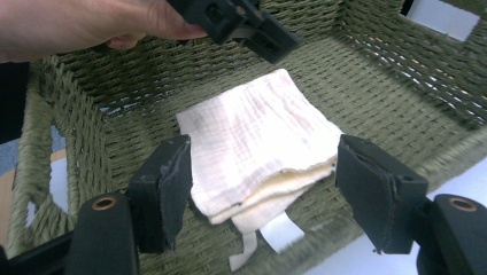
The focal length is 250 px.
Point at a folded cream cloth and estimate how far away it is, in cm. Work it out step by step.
Location: (259, 142)
Edges: (191, 194), (307, 101)
Apparent size = √((307 - 191)² + (194 - 101)²) = 149 px
Real size ≈ 14.5 cm
Distance = focal length · real size / apparent size = 250 · 14.5 / 149 = 24.3 cm
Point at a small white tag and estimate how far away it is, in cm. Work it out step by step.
Location: (281, 233)
Edges: (267, 242), (294, 223)
Apparent size = √((294 - 267)² + (242 - 223)²) = 33 px
Real size ≈ 2.9 cm
Distance = focal length · real size / apparent size = 250 · 2.9 / 33 = 22.0 cm
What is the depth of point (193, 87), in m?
0.337
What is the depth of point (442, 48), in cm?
26.9
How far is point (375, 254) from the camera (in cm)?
20.0
